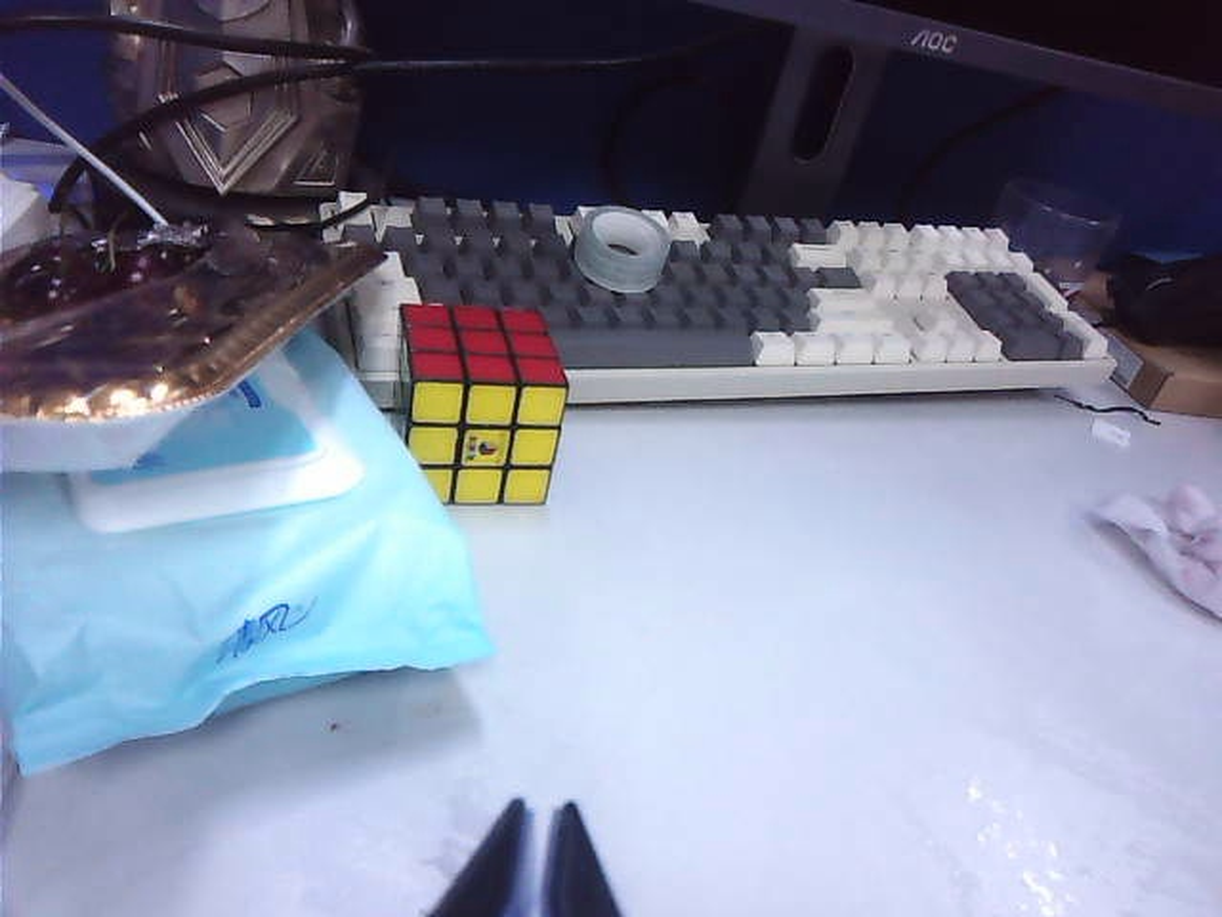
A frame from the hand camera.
The span of the colourful puzzle cube from edge to edge is 5.5 centimeters.
The range from the camera to the colourful puzzle cube is 29.7 centimeters.
The vector from the pale blue soft pack seen at (146, 631) to the colourful puzzle cube seen at (485, 381) has a length of 12.9 centimeters.
